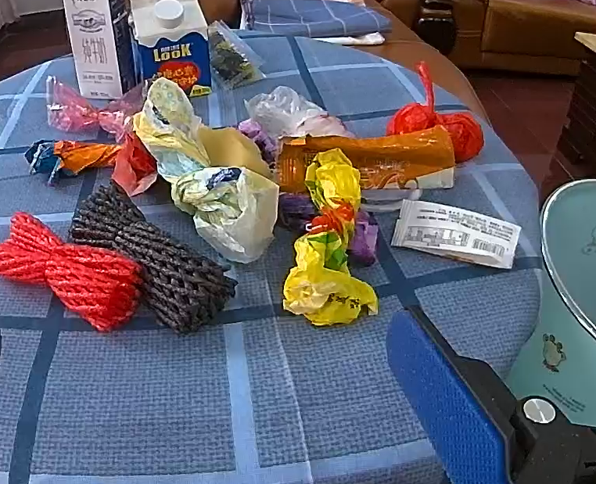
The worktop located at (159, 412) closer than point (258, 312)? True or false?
true
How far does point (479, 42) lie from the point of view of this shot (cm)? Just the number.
186.5
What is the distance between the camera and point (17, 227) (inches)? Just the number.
11.3
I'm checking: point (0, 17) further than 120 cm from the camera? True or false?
true
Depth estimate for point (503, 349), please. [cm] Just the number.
26.2
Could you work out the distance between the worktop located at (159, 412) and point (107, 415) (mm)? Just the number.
26
